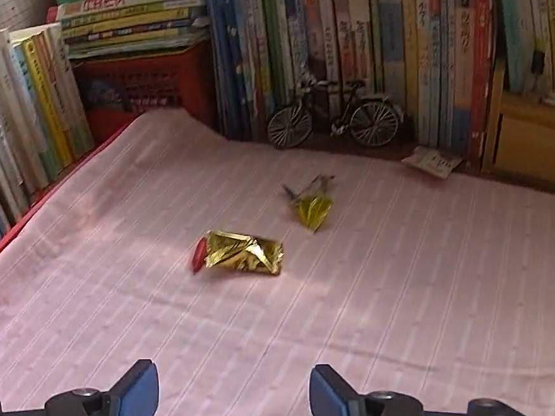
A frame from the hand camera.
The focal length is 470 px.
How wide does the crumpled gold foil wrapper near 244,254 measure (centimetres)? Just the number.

3.6

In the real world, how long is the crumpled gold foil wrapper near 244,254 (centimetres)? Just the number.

9.0

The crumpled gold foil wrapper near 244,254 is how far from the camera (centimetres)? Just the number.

44.4

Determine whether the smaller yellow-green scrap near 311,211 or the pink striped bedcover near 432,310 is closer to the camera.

pink striped bedcover

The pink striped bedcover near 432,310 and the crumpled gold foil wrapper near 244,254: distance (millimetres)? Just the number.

181

